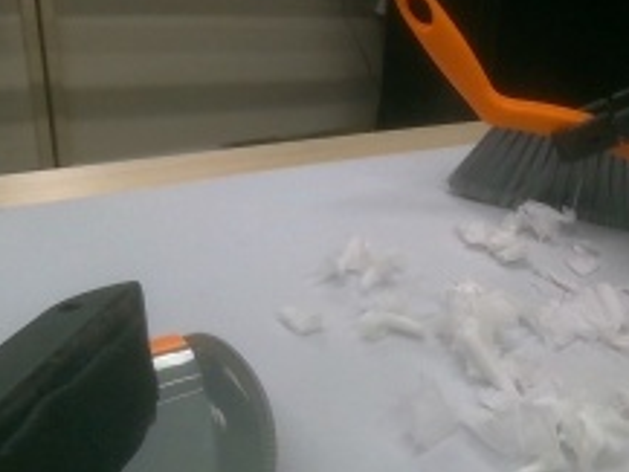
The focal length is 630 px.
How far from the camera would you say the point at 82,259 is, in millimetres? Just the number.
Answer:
341
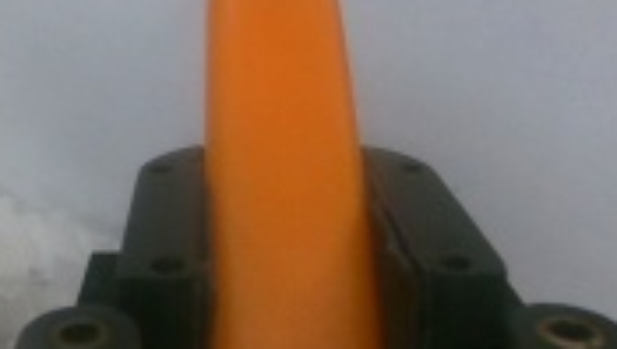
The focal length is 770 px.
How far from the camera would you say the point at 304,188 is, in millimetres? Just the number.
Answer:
99
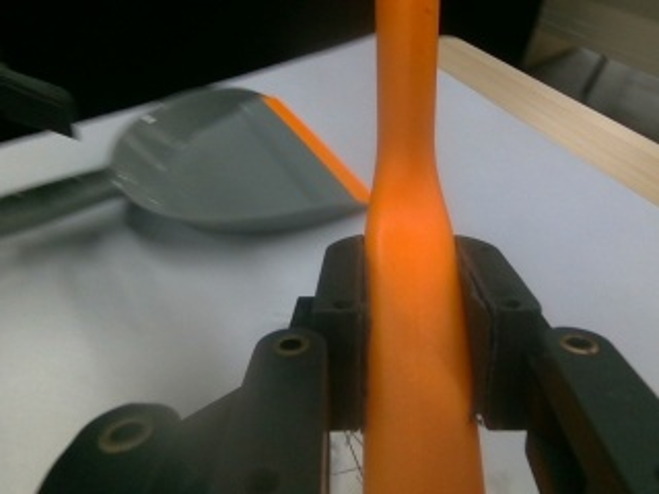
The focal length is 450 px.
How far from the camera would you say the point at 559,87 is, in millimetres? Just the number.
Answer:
1645
